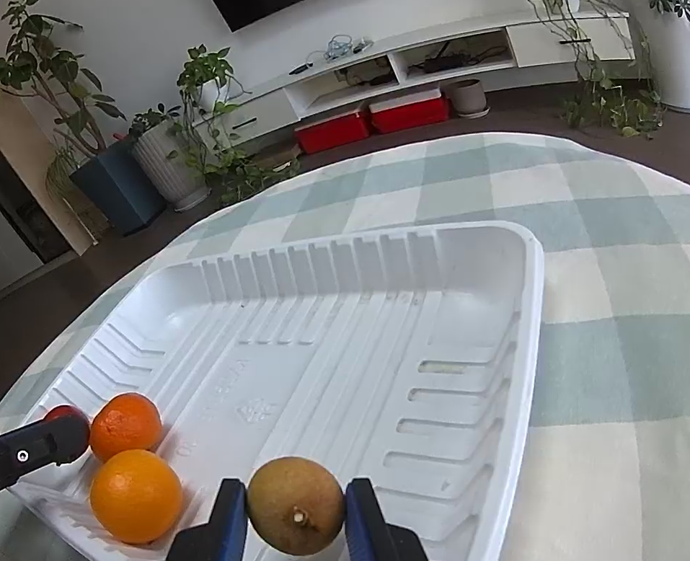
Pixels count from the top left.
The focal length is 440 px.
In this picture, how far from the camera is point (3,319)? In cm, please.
around 260.8 cm

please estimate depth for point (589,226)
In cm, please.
around 22.1 cm

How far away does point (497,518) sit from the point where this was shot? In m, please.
around 0.091 m

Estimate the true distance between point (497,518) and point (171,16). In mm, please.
around 2501 mm

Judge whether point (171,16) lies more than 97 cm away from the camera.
yes

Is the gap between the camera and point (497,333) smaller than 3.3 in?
no

